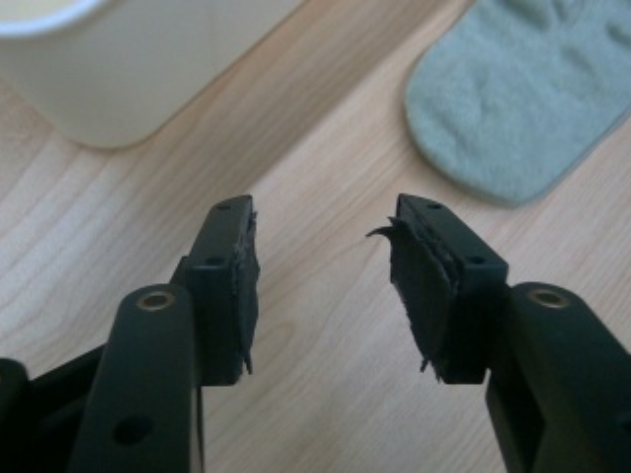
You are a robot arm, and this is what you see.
Depth estimate for the spot at 361,209, please. In cm, please. Leave out the unit.
Answer:
17.0
Which object, the spot at 24,166 or the spot at 2,401, has more distance to the camera?
Answer:
spot at 24,166
Depth check: which is nearer the camera, the spot at 62,97 or the spot at 535,109?
Answer:
spot at 62,97
Quick one: depth of the spot at 46,261 in cm? Leave out the unit.
Answer:
14.8
Where along the depth axis is the spot at 391,410, counting from the camera in cm? Leave out the unit.
Answer:
15.4
Kindly provide the distance between the spot at 24,166 and the spot at 391,410. In cm, please. Leave out the unit.
Answer:
16.3
